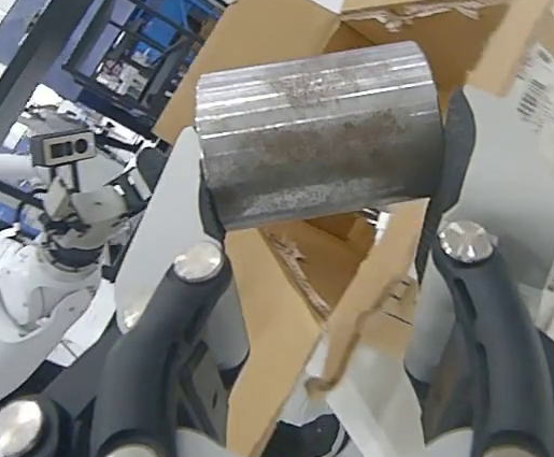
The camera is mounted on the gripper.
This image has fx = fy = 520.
[request] At what distance from the camera does the metal cylinder at column 320, row 143 appear? Tell me briefly.
[reply] The depth of the metal cylinder at column 320, row 143 is 0.108 meters.
[request] At what distance from the camera does pixel column 481, row 443 appear? Tell me briefly.
[reply] The depth of pixel column 481, row 443 is 0.065 meters.
[request] At what distance from the camera does pixel column 429, row 341 appear? Tell me briefly.
[reply] The depth of pixel column 429, row 341 is 0.090 meters.
[request] At what distance from the camera does pixel column 193, row 445 appear? Tell me briefly.
[reply] The depth of pixel column 193, row 445 is 0.073 meters.
[request] At what distance from the camera does pixel column 210, row 89 appear? Tell me briefly.
[reply] The depth of pixel column 210, row 89 is 0.112 meters.
[request] At what distance from the camera does pixel column 207, row 290 appear? Tell me briefly.
[reply] The depth of pixel column 207, row 290 is 0.087 meters.
